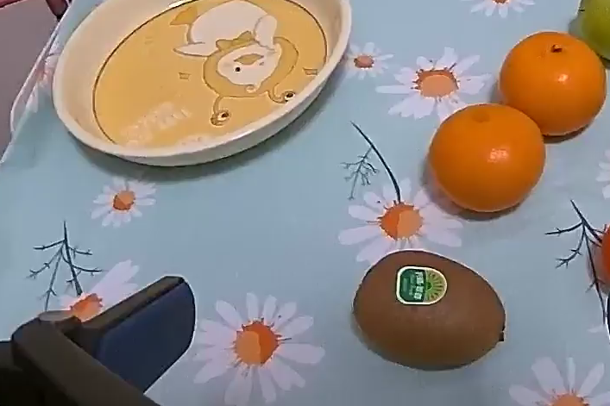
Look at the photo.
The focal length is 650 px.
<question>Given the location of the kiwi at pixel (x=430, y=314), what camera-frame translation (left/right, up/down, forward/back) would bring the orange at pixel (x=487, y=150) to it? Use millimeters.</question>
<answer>30 millimetres to the left, 67 millimetres down, 51 millimetres back</answer>
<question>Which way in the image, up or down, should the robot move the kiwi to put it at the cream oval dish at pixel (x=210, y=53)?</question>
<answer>Up</answer>
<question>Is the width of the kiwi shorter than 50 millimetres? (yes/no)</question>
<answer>No</answer>
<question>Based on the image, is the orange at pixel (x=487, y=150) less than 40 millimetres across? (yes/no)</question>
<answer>No</answer>
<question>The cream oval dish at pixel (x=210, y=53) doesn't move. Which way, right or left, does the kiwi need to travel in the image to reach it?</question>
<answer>Left</answer>
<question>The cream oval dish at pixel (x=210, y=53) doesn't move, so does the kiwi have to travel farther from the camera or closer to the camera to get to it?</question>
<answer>Farther</answer>
